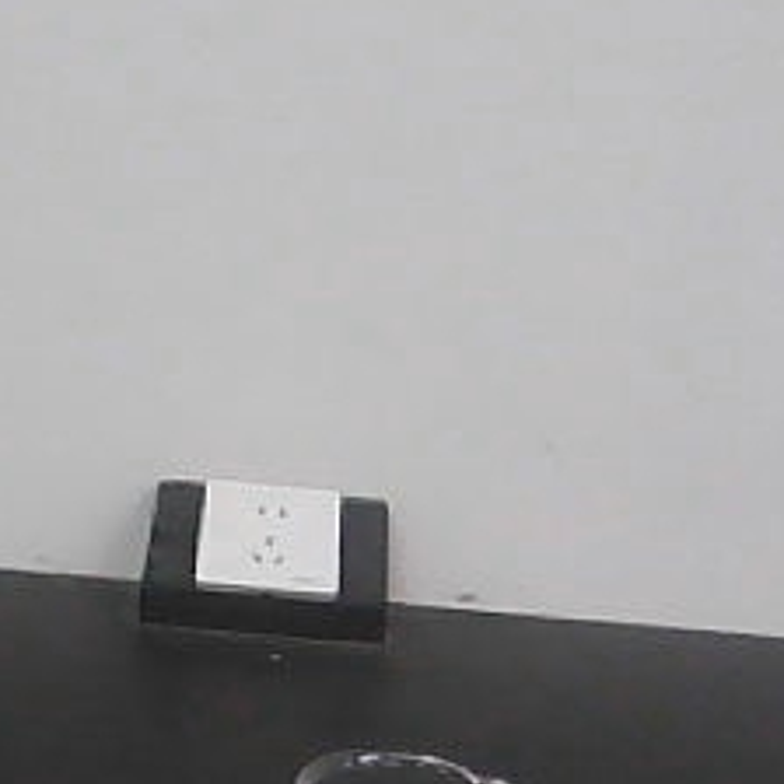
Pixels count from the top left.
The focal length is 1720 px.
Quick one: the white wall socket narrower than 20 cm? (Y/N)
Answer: Y.
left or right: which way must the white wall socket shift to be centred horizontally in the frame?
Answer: Right.
